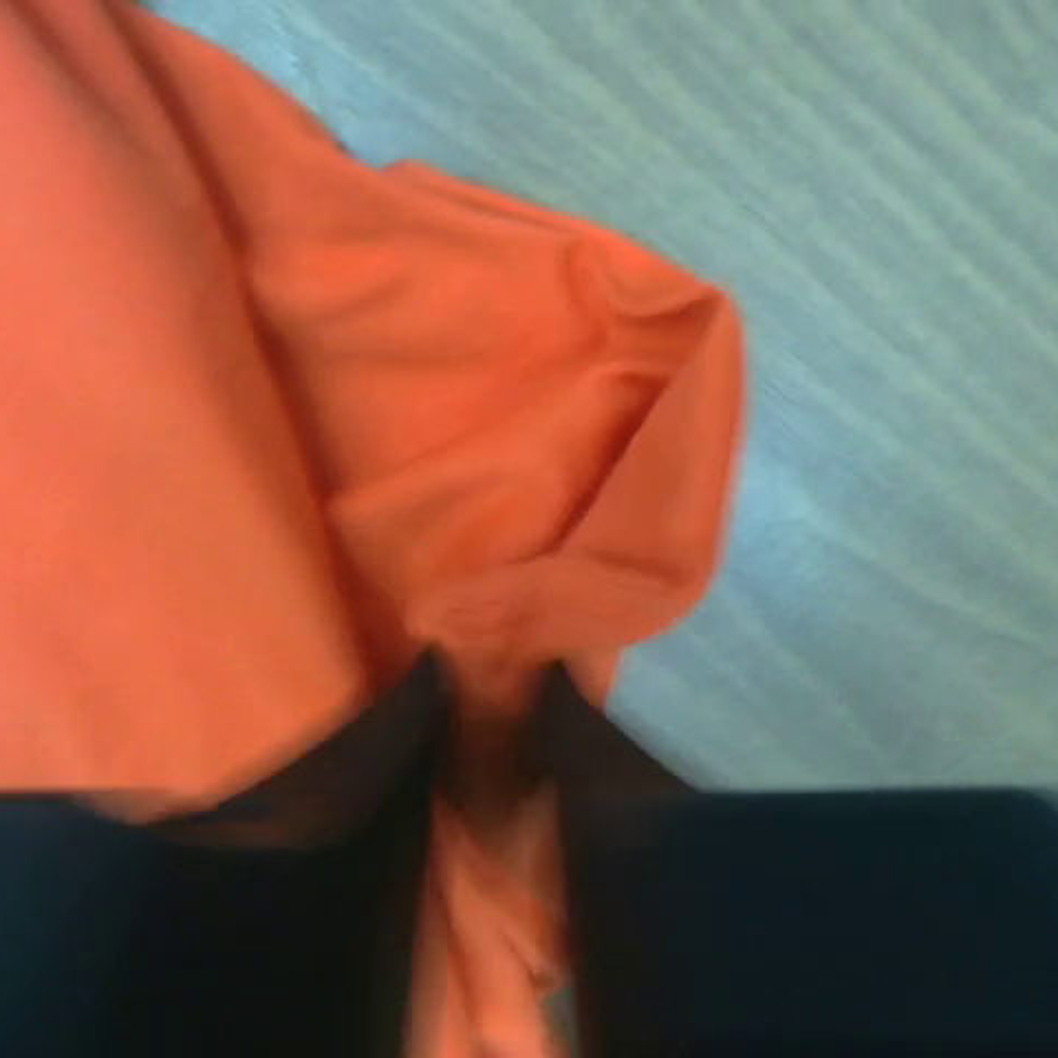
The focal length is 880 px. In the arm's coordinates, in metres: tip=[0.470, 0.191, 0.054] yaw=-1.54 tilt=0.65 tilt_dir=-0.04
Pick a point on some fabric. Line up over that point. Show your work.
Fabric: at (206, 413)
Going straight down, the gripper lands at: (491, 628)
Offset right in the picture ~ -0.051 m
Offset up in the picture ~ 0.040 m
Picture right, in the arm's axes = (cos(yaw), sin(yaw)) = (cos(-1.54), sin(-1.54)) = (0.031, -1.000)
Picture up, in the arm's axes = (-sin(yaw), cos(yaw)) = (1.000, 0.031)
Move = offset right * picture right + offset up * picture up = -0.051 * (0.031, -1.000) + 0.040 * (1.000, 0.031) = (0.038, 0.052) m
Goal = tip + move = (0.470, 0.191) + (0.038, 0.052) = (0.508, 0.243) m
Length of the move = sqrt(0.038**2 + 0.052**2) = 0.064 m
Lined up before the move (within 0.02 m)? 0.064 >= 0.02, so no
